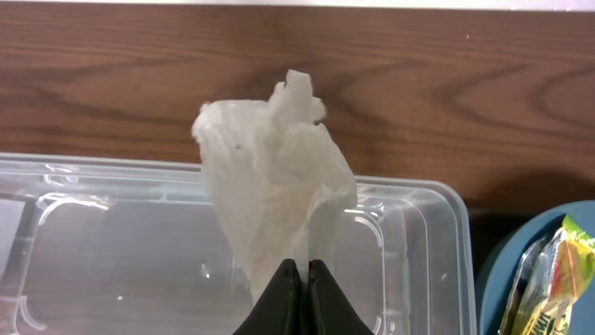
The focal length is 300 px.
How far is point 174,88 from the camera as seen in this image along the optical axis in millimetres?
292

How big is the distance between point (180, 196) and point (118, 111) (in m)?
0.11

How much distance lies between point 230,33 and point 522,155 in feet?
1.02

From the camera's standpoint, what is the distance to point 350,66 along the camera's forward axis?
0.30 meters

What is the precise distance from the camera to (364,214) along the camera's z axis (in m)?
0.26

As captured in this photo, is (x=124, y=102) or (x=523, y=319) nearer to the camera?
(x=523, y=319)

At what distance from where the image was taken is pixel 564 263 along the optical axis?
235 millimetres

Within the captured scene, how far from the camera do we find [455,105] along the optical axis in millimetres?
294

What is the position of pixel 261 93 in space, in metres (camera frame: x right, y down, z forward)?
(-0.037, -0.072, 0.293)

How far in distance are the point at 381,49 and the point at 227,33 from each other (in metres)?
0.16

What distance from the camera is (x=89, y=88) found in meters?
0.29

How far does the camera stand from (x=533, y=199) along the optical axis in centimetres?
27.2

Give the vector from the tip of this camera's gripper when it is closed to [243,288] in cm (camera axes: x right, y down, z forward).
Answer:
(-4.5, 6.4, 14.8)

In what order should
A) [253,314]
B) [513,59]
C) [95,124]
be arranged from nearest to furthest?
[253,314] < [95,124] < [513,59]

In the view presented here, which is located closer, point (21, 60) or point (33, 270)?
point (33, 270)

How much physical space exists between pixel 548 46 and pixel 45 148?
50.8 centimetres

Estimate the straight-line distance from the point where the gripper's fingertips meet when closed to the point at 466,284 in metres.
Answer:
0.11

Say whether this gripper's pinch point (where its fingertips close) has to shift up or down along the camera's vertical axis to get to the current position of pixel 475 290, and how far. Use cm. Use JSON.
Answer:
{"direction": "down", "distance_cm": 5.4}

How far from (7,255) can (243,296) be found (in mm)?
197

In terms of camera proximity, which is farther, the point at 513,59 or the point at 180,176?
the point at 513,59

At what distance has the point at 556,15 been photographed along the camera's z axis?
321 millimetres

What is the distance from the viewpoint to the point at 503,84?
11.83 inches

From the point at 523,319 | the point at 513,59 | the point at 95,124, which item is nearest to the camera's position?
the point at 523,319

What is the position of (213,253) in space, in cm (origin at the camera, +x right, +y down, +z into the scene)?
(-7.2, 7.1, 25.1)

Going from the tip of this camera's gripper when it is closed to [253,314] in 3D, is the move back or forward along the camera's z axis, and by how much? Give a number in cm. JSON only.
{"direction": "back", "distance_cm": 3.4}

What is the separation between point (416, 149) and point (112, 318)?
0.30m

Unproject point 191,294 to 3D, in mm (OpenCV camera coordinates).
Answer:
(-87, 102, 243)
